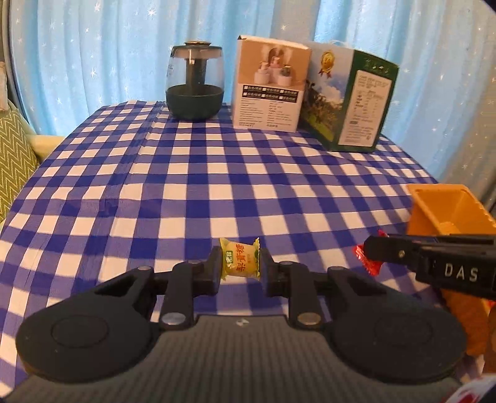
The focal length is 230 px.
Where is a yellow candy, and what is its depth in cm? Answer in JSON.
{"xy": [240, 258], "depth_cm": 14.4}
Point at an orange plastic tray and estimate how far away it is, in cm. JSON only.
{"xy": [436, 209], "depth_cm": 27.0}
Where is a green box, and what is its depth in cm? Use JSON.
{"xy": [350, 84], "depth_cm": 34.0}
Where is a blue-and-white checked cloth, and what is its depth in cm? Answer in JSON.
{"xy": [142, 186], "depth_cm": 28.4}
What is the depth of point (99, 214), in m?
0.239
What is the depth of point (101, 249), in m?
0.205
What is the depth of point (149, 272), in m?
0.088
